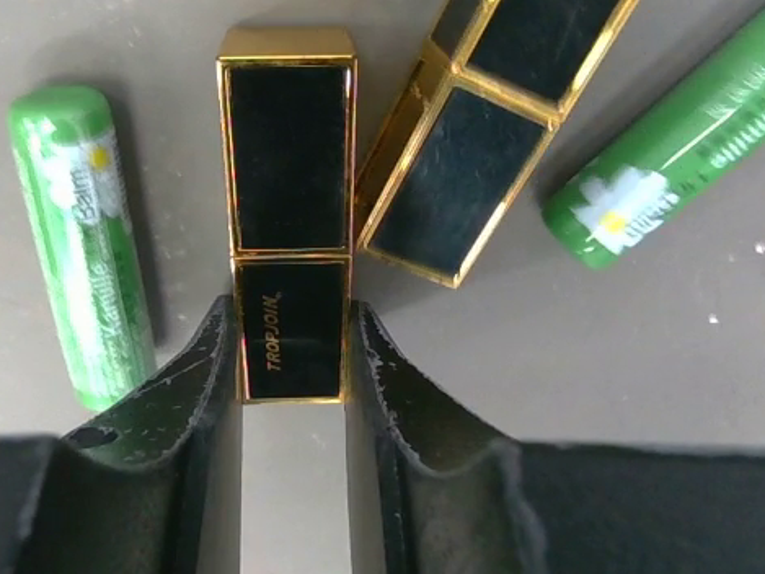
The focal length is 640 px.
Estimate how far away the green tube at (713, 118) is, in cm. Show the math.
True size: about 1.8 cm
Opposite edges: (682, 82), (744, 153)
Apparent size = sqrt((744 - 682)^2 + (153 - 82)^2) = 94 px
Distance = focal length * true size / apparent size = 640 * 1.8 / 94 = 12.3 cm
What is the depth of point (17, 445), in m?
0.034
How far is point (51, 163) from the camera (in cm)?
11.3
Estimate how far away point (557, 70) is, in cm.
10.6
